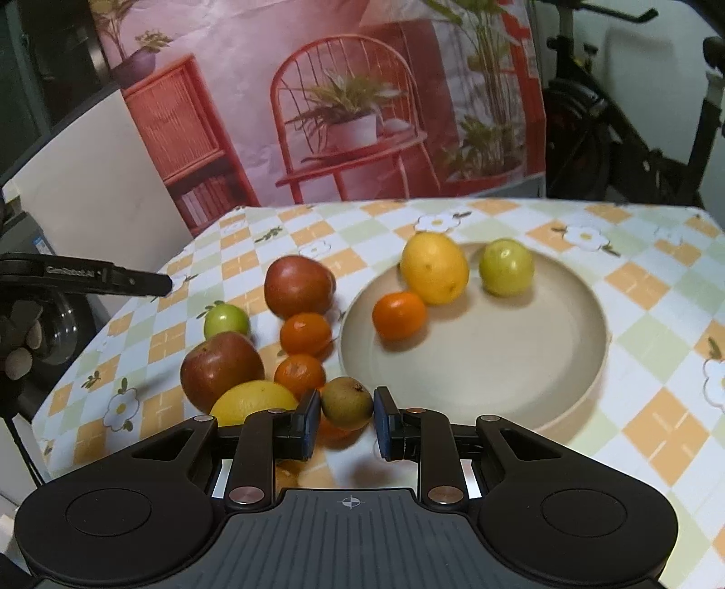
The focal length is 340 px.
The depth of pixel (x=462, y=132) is 35.6 in.
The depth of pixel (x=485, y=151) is 37.6 in.
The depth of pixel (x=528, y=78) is 31.8 in.
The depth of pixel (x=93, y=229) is 39.2 in.
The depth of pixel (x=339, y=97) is 29.9 in.
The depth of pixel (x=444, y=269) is 9.5 in.
